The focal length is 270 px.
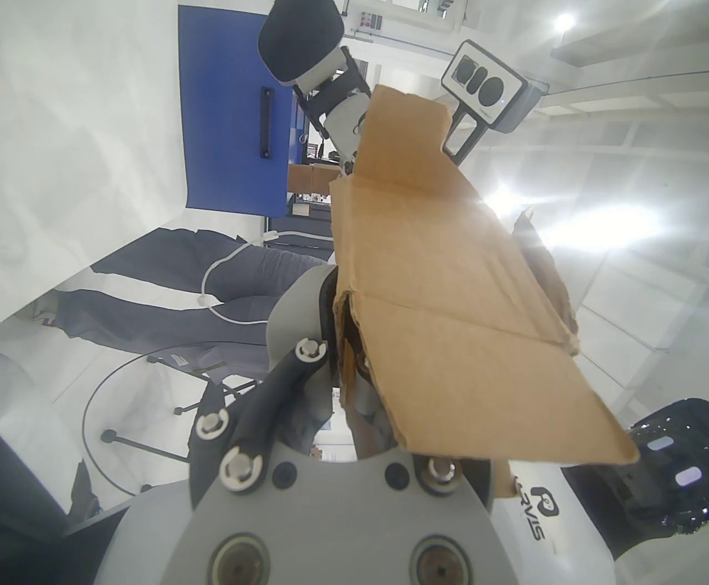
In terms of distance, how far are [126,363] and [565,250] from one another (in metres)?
5.535

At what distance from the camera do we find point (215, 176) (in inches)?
23.58

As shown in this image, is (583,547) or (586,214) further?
(586,214)

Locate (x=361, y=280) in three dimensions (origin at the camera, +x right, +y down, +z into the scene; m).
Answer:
(0.006, -0.004, 0.087)

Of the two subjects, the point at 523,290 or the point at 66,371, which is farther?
the point at 66,371

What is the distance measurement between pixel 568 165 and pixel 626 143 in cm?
88.9

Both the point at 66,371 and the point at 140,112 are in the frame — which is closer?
the point at 140,112

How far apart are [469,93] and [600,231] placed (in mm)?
5015

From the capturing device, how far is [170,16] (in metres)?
0.374

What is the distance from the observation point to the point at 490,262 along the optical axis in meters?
0.097

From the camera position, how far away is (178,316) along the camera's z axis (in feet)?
2.652

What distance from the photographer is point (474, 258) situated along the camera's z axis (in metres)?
0.097

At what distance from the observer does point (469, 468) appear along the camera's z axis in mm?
64

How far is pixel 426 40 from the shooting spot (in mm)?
5008

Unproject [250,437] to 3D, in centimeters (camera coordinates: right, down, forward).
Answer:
(-2.3, 3.6, 6.5)

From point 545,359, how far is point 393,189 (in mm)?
86

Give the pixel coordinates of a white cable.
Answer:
(205, 283)

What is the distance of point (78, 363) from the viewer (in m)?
1.048
